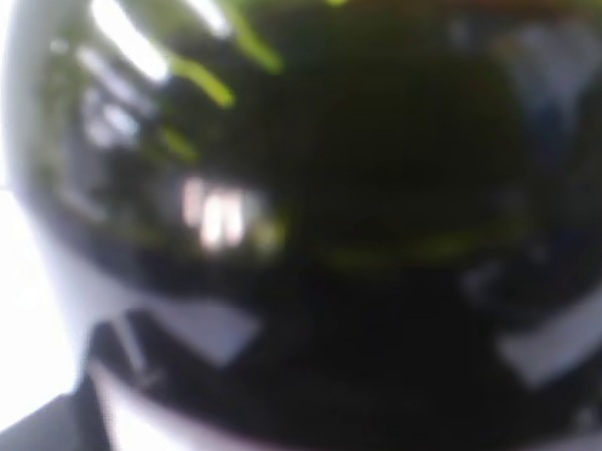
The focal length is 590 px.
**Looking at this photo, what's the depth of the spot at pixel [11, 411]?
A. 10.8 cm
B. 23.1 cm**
B. 23.1 cm

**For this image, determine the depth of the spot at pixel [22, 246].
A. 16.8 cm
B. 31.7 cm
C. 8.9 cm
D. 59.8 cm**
B. 31.7 cm

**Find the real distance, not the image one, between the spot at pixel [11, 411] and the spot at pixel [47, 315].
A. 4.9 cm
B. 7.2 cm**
A. 4.9 cm

